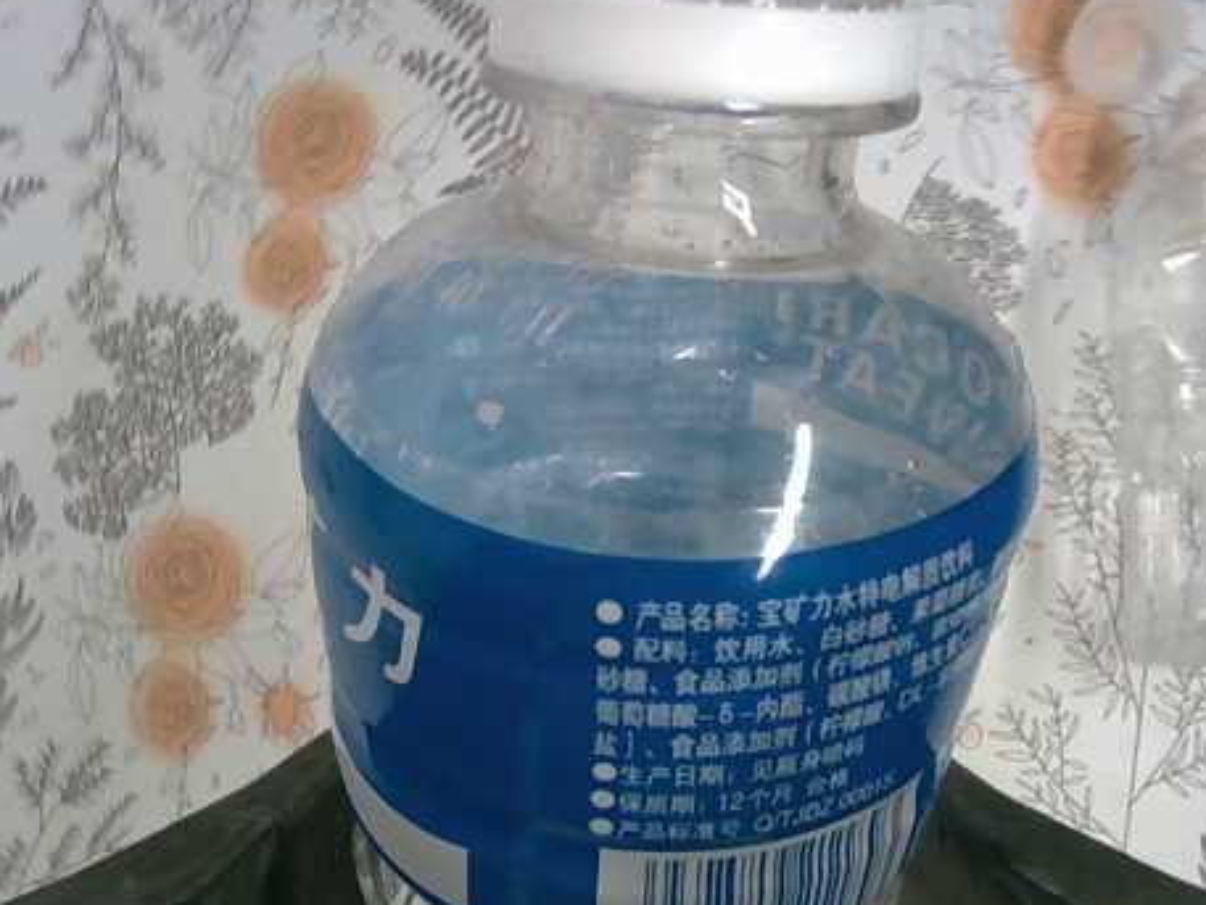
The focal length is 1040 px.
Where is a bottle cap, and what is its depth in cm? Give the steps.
Location: (1125, 43)
Edge pixels: (1076, 19), (1173, 67)
Size in the image = √((1173 - 1076)² + (67 - 19)²) = 108 px
Real size ≈ 3.3 cm
Depth = focal length × real size / size in the image = 1040 × 3.3 / 108 = 31.8 cm
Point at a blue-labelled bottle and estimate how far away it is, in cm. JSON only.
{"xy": [668, 439], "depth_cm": 6.7}
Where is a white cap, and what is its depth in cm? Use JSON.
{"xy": [645, 46], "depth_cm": 6.3}
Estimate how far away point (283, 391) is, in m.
0.33
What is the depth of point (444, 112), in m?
0.33
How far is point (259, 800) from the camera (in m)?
0.11
